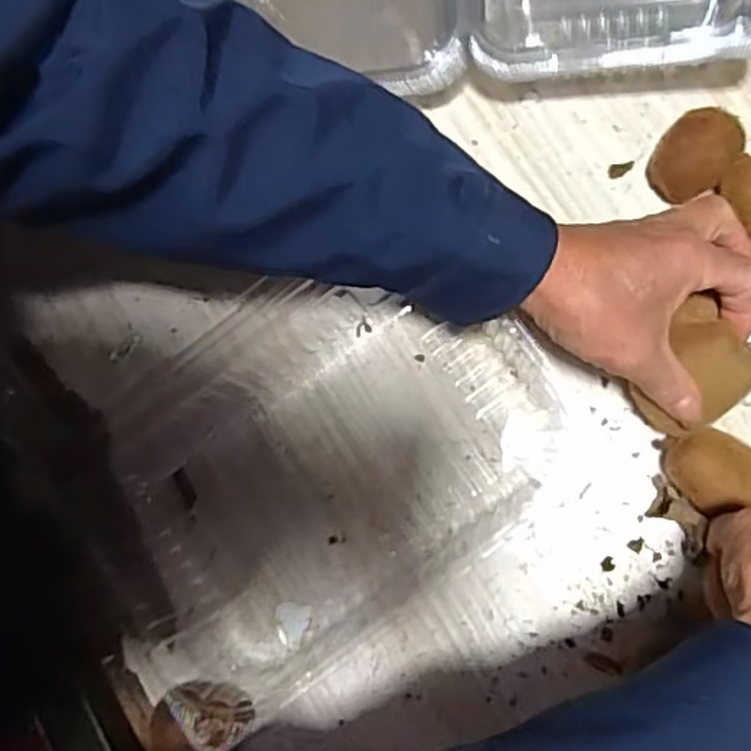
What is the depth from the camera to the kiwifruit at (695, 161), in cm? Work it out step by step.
Opposite edges: (728, 111), (662, 199)
Physical size parallel to the image plane: about 6.6 cm
Apparent size = sqrt((728 - 662)^2 + (199 - 111)^2) = 110 px
Focal length: about 810 px
Distance = focal length * physical size / apparent size = 810 * 6.6 / 110 = 48.6 cm
